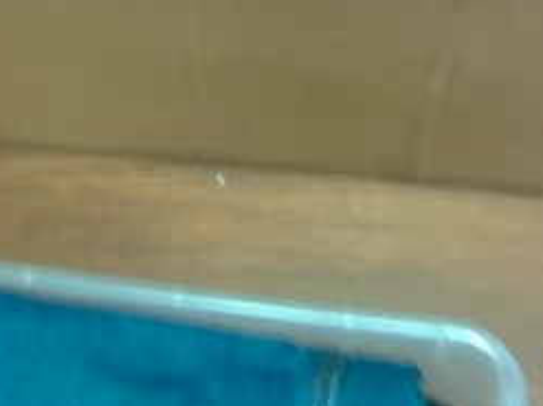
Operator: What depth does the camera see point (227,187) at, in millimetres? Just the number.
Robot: 543
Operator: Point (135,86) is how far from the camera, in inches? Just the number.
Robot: 19.1
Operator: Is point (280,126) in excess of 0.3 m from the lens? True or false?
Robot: True.
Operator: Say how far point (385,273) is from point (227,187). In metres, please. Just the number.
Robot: 0.129
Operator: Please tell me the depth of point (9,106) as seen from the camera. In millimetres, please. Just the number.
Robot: 520
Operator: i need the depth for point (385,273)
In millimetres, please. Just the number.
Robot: 506
